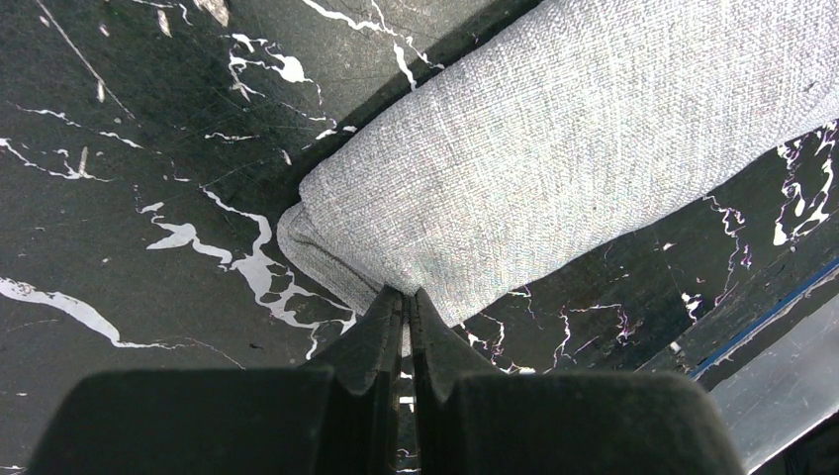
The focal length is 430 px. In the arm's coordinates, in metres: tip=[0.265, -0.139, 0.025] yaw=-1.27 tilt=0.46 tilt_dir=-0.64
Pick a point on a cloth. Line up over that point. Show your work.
Cloth: at (621, 99)
Spot straight below the gripper: (393, 273)
Gap right in the picture ≈ 0.055 m
Gap up in the picture ≈ 0.066 m
Picture right, in the arm's axes = (cos(yaw), sin(yaw)) = (cos(-1.27), sin(-1.27)) = (0.296, -0.955)
Picture up, in the arm's axes = (-sin(yaw), cos(yaw)) = (0.955, 0.296)
Move = gap right × picture right + gap up × picture up = 0.055 × (0.296, -0.955) + 0.066 × (0.955, 0.296) = (0.079, -0.033) m
Target = tip + move = (0.265, -0.139) + (0.079, -0.033) = (0.344, -0.172) m
Distance to move = √(0.079² + (-0.033)²) = 0.086 m
Lined up to begin with (within 0.02 m)? 0.086 ≥ 0.02, so no
